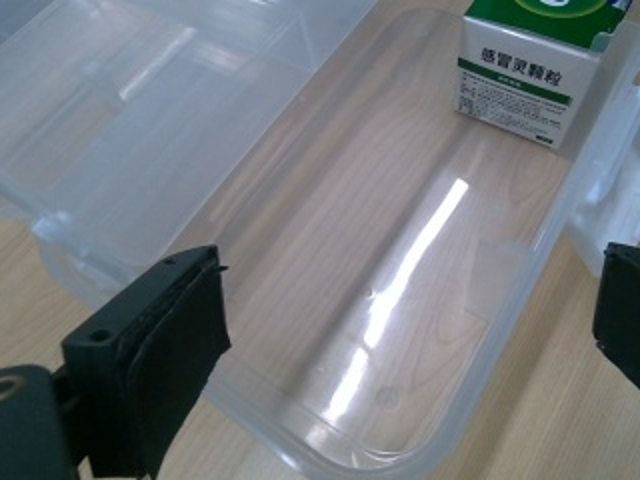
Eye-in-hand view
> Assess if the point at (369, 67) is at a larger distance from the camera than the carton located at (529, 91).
Yes.
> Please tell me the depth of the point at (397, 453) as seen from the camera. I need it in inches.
8.6
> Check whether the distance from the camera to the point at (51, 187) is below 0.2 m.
No.
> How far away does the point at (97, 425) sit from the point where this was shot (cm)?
6.6
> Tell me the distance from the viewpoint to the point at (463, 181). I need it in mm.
272
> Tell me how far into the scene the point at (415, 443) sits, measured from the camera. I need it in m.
0.218
